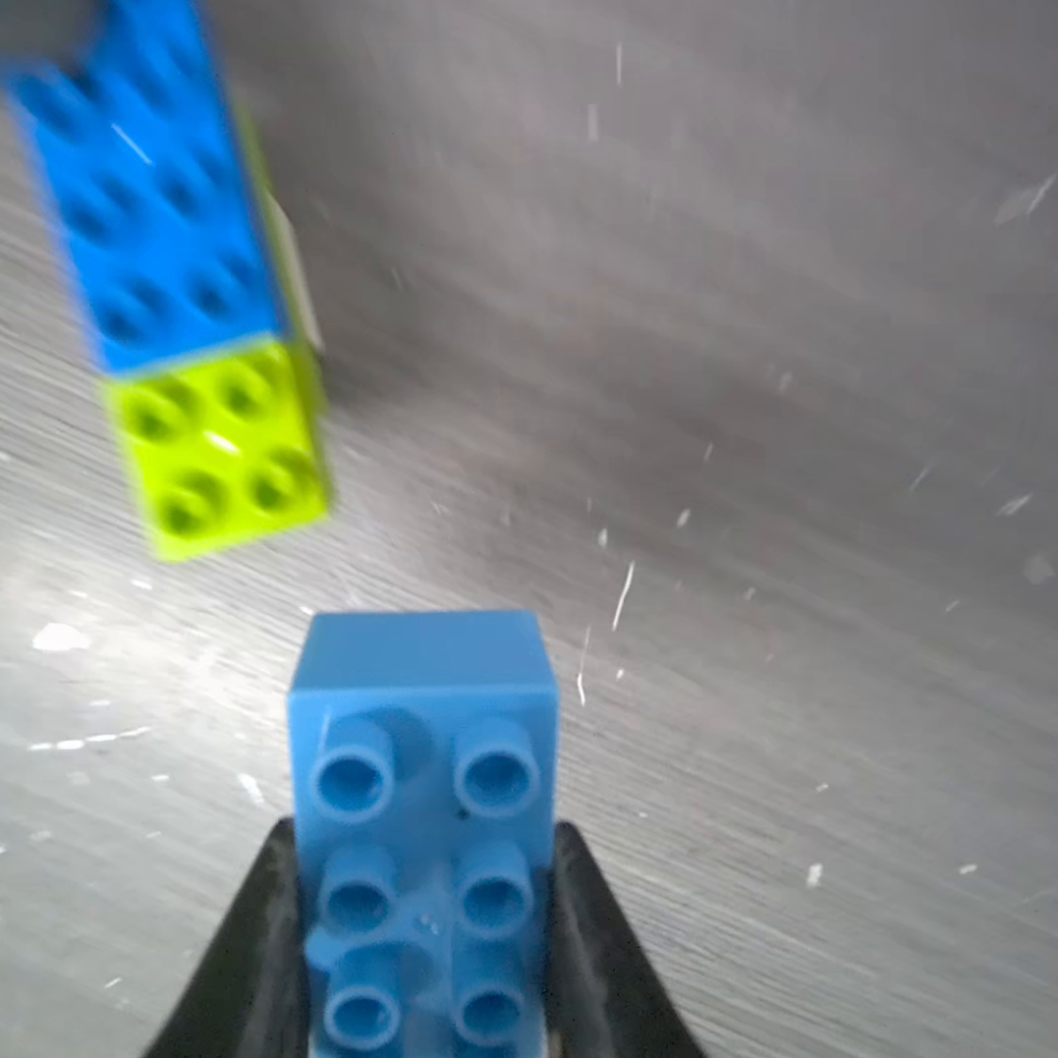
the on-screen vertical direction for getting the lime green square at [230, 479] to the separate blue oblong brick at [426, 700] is down
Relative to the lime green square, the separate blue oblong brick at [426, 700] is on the right in the image.
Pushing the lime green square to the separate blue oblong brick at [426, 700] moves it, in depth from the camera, closer
